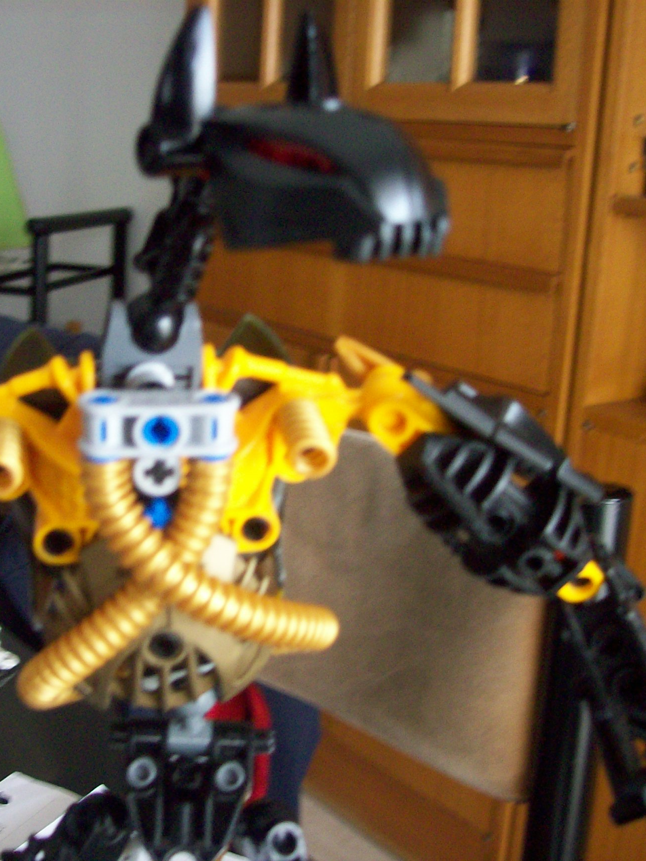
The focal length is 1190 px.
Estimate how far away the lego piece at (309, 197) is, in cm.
20.3
